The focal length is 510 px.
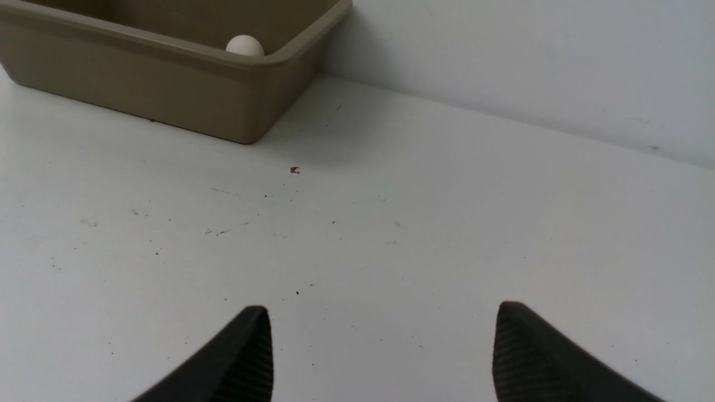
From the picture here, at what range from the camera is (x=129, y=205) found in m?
0.362

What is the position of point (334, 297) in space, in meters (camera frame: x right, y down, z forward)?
(-0.022, 0.056, 0.322)

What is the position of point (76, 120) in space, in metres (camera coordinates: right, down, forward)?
(-0.251, -0.077, 0.438)

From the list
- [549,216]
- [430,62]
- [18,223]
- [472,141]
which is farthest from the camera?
[430,62]

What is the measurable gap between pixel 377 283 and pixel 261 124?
0.188 m

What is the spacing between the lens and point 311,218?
38.2 cm

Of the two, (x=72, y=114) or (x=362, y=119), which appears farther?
(x=362, y=119)

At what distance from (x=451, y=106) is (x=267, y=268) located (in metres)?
0.328

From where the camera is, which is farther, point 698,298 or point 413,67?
point 413,67

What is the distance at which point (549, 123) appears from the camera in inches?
22.42

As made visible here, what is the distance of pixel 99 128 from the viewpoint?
434mm

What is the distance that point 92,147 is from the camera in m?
0.411

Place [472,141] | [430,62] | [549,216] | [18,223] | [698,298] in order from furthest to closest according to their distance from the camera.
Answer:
[430,62] > [472,141] > [549,216] > [698,298] > [18,223]

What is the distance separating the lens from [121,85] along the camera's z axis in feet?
1.414

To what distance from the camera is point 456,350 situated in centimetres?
30.4

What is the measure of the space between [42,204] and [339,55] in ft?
1.142

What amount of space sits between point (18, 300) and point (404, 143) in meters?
0.333

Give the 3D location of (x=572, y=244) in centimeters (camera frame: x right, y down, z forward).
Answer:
(16.3, 2.7, 40.6)

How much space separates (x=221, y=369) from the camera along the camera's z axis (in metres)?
0.086

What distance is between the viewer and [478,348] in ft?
1.013

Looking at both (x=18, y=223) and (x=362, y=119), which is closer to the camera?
(x=18, y=223)

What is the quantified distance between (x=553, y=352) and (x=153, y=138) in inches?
16.32

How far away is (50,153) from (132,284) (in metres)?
0.163
